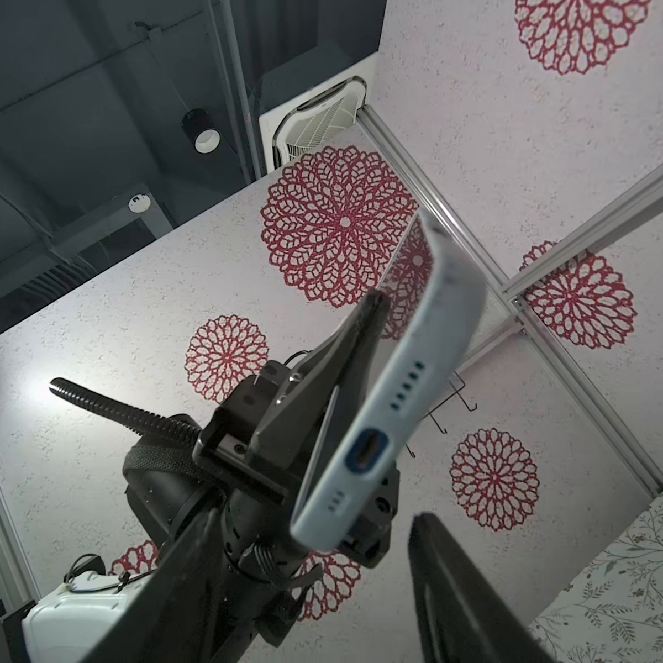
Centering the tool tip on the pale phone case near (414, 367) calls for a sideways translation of 0.018 metres right.
